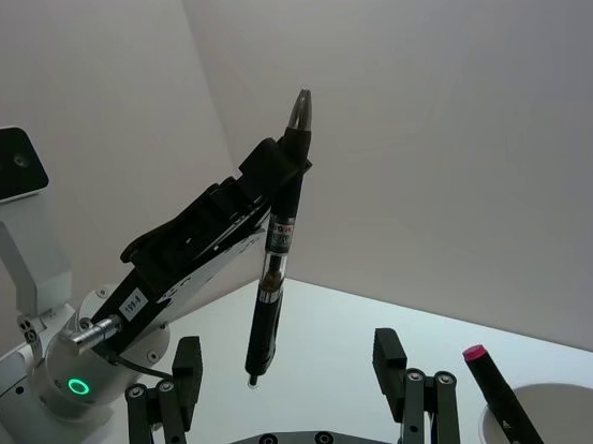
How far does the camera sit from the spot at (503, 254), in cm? 50.1
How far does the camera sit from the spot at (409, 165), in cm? 55.2
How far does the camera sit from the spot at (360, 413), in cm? 48.2
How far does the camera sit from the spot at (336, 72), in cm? 57.6
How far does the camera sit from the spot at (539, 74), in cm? 39.7
